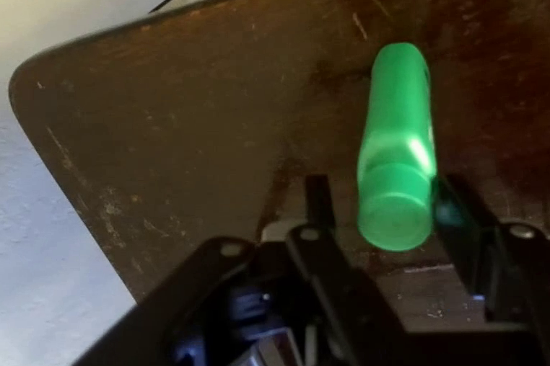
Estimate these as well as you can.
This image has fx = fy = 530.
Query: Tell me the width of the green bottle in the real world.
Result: 2.4 cm
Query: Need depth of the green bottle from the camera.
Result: 17.1 cm
